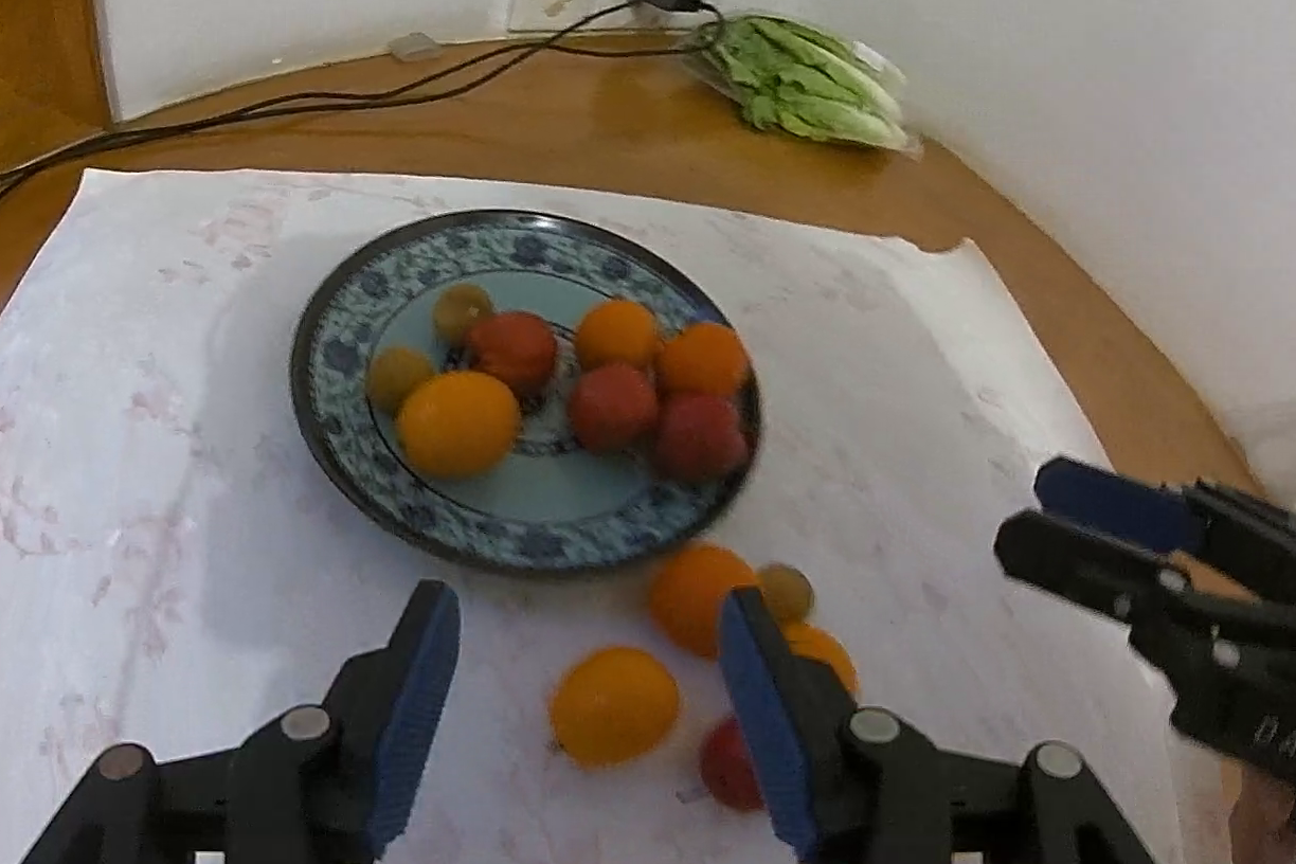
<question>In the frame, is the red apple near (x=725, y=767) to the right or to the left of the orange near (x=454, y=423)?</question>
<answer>right</answer>
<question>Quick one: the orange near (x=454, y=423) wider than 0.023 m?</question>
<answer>yes</answer>
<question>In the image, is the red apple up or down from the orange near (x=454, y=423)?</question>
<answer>down</answer>
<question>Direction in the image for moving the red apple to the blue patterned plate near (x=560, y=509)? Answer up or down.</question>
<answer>up</answer>
